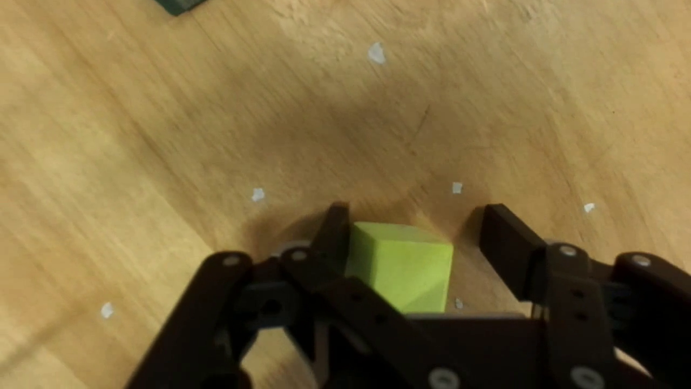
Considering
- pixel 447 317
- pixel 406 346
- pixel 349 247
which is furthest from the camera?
pixel 349 247

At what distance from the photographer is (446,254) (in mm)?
144

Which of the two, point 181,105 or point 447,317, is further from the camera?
point 181,105

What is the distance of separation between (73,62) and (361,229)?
0.131m

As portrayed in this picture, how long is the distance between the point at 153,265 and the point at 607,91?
20.6 centimetres

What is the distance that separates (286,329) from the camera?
12.0 cm

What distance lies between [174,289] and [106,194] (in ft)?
0.158

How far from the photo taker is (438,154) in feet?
0.551

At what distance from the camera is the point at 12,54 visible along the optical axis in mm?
154

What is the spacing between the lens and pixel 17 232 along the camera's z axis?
162 millimetres

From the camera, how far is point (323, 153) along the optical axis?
0.542 feet

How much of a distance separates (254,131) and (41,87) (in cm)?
8.4

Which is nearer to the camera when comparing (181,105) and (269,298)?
(269,298)

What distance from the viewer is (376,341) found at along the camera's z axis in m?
0.079

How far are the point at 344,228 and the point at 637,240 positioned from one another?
136 mm

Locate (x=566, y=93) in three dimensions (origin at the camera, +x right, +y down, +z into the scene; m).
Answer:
(0.093, -0.044, 0.168)

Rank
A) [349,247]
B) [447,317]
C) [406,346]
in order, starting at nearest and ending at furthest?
1. [406,346]
2. [447,317]
3. [349,247]

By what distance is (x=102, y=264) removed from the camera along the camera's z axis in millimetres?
165

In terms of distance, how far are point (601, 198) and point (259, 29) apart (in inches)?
6.39

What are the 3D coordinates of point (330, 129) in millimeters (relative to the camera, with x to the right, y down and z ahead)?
(-7, -28, 164)

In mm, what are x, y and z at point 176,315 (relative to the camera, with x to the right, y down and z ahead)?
(-40, 28, 93)

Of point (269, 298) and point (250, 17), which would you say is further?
point (250, 17)

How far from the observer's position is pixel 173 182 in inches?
6.41
